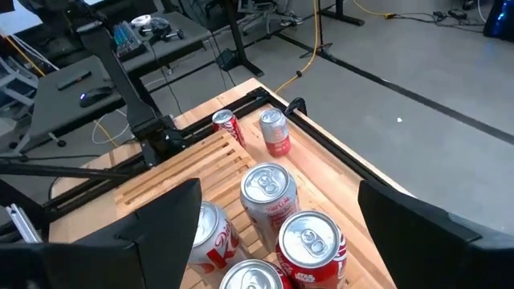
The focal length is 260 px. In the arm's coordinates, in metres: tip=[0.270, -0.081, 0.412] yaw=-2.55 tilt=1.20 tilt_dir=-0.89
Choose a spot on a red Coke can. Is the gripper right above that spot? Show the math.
Red Coke can: at (254, 274)
Going straight down, the gripper lands: below the picture
Gap right in the picture ~ -0.049 m
Gap up in the picture ~ 0.018 m
Picture right, in the arm's axes = (cos(yaw), sin(yaw)) = (cos(-2.55), sin(-2.55)) = (-0.830, -0.558)
Picture up, in the arm's axes = (-sin(yaw), cos(yaw)) = (0.558, -0.830)
Move = gap right * picture right + gap up * picture up = -0.049 * (-0.830, -0.558) + 0.018 * (0.558, -0.830) = (0.051, 0.012) m
Goal = tip + move = (0.270, -0.081) + (0.051, 0.012) = (0.321, -0.069) m
Length of the move = sqrt(0.051**2 + 0.012**2) = 0.052 m
Lined up (within 0.02 m)? 0.052 >= 0.02, so no
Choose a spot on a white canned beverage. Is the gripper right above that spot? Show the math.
White canned beverage: at (218, 252)
Going straight down, the gripper lands: below the picture
Gap right in the picture ~ -0.094 m
Gap up in the picture ~ 0.055 m
Picture right, in the arm's axes = (cos(yaw), sin(yaw)) = (cos(-2.55), sin(-2.55)) = (-0.830, -0.558)
Picture up, in the arm's axes = (-sin(yaw), cos(yaw)) = (0.558, -0.830)
Move = gap right * picture right + gap up * picture up = -0.094 * (-0.830, -0.558) + 0.055 * (0.558, -0.830) = (0.109, 0.007) m
Goal = tip + move = (0.270, -0.081) + (0.109, 0.007) = (0.379, -0.074) m
Length of the move = sqrt(0.109**2 + 0.007**2) = 0.109 m
Lined up (within 0.02 m)? 0.109 >= 0.02, so no
